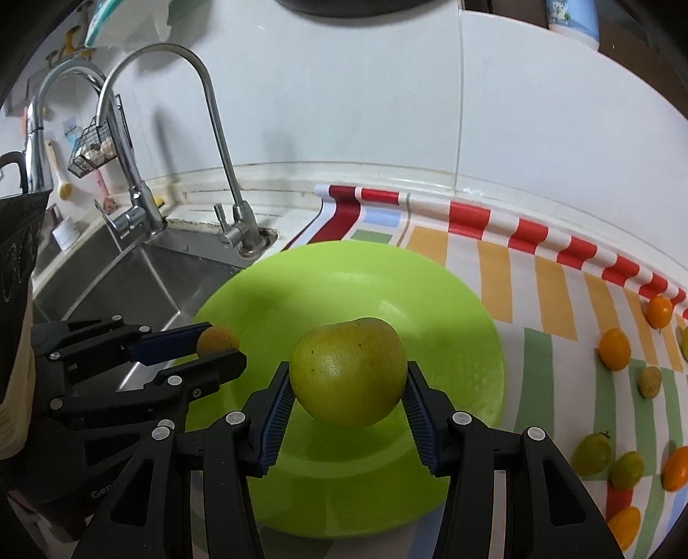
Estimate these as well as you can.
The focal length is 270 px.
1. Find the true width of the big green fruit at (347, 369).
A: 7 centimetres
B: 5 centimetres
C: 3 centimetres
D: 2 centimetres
B
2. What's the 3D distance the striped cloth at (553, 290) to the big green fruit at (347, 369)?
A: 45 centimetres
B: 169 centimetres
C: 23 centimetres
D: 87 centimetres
C
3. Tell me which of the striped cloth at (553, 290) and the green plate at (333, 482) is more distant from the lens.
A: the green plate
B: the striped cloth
B
